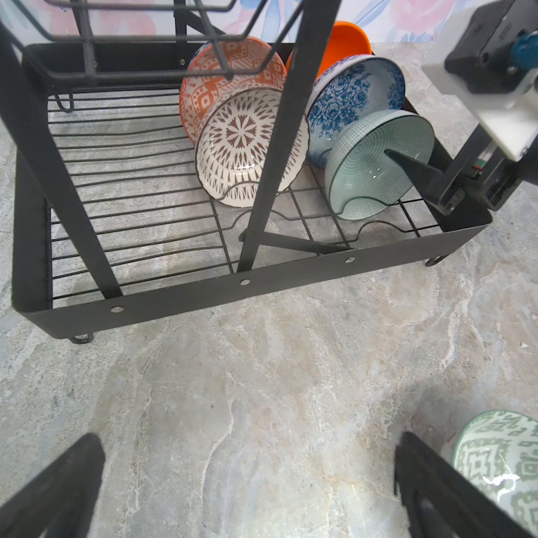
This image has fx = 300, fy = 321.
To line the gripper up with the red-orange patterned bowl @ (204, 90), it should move 3.9 centimeters left and 10.6 centimeters up.
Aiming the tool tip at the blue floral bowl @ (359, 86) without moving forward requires 13.3 centimeters right and 11.4 centimeters up.
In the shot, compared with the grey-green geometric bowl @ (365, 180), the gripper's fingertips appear lower.
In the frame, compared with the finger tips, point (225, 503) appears lower.
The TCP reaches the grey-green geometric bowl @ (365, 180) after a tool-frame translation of 13.8 centimeters right, 2.4 centimeters up and 29.3 centimeters forward.
